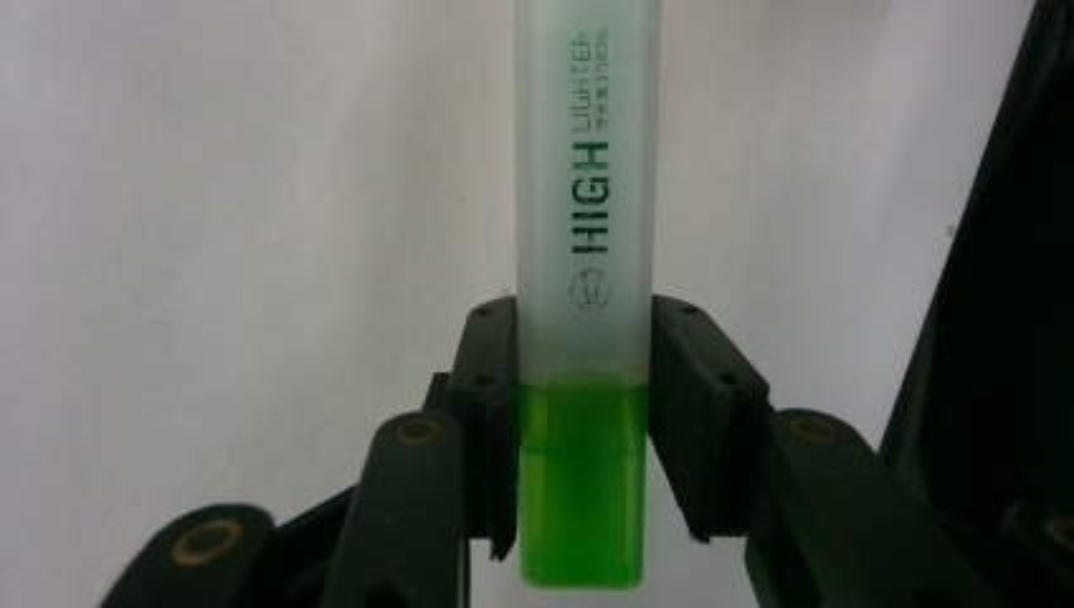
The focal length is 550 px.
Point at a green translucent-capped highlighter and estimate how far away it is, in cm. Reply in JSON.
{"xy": [586, 39], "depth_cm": 7.5}
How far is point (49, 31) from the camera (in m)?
0.142
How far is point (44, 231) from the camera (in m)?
0.141
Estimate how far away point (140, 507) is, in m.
0.142
